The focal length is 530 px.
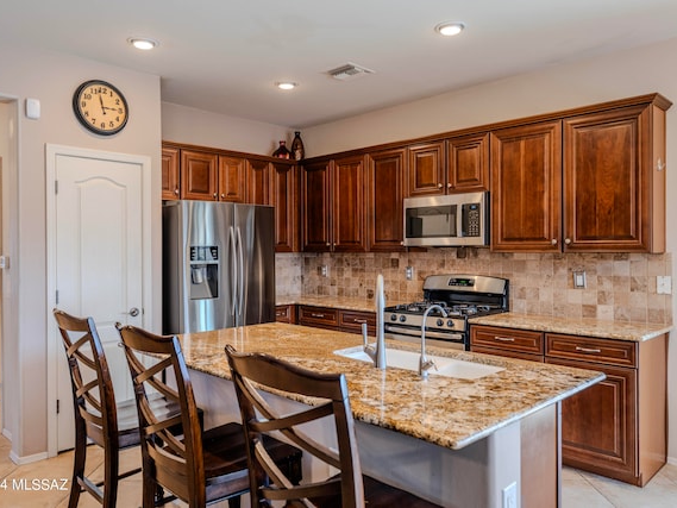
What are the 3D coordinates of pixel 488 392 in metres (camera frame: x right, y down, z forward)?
(0.47, 0.43, 1.65)

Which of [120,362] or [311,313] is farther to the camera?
[311,313]

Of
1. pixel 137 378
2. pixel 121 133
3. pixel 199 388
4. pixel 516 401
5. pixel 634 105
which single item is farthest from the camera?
pixel 121 133

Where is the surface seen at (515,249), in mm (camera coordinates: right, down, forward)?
(1236, -33, 3662)

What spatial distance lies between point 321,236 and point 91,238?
2111 mm

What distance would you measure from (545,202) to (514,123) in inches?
23.6

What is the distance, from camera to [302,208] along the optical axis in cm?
522

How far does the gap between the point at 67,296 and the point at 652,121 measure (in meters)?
3.77

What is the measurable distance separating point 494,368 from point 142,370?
1.30 m

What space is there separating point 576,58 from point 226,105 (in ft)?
9.38

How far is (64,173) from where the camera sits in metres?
3.44

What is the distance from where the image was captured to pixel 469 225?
12.8 feet

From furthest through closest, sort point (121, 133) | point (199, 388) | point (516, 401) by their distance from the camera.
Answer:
point (121, 133), point (199, 388), point (516, 401)

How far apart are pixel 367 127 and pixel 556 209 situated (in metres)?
2.19

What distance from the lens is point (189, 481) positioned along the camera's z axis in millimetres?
1649

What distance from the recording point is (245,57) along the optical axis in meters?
3.54

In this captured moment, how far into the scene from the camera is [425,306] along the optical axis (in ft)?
13.6

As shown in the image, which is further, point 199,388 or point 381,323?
point 199,388

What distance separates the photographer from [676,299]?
10.7 feet

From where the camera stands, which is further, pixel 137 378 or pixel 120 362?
pixel 120 362

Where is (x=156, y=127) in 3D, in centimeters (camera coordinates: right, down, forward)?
(-134, -93, 389)

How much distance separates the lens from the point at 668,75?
10.7ft

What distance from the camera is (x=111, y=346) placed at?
3.66 m
